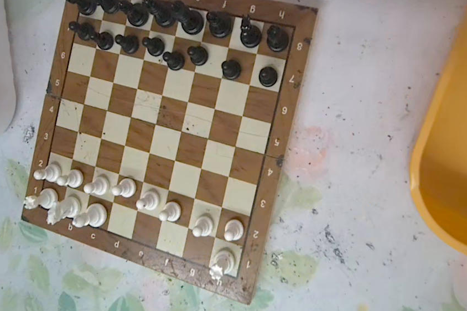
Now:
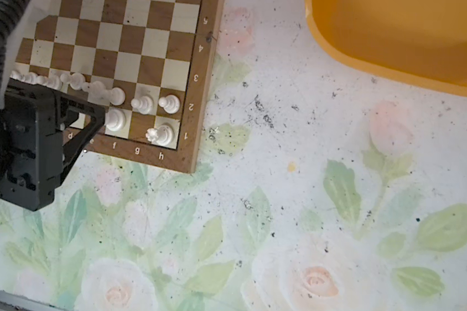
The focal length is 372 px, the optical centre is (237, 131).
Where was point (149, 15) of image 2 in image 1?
[212, 126]
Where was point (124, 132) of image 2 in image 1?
[179, 250]
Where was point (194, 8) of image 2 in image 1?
[264, 125]
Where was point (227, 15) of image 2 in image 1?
[299, 133]
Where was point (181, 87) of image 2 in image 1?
[245, 211]
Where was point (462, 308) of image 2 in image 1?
out of view
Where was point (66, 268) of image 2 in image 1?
out of view
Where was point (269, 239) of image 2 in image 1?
out of view
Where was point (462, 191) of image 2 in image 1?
out of view
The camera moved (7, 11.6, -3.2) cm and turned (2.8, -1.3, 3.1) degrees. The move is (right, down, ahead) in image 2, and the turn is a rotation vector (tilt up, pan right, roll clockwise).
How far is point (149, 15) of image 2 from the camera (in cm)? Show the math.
Same point in image 1: (212, 126)
Lens distortion: small, but non-square pixels can throw off triangulation
Depth ≈ 35.7 cm
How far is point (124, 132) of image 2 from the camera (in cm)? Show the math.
Same point in image 1: (179, 250)
Lens distortion: small, but non-square pixels can throw off triangulation
Depth ≈ 35.8 cm
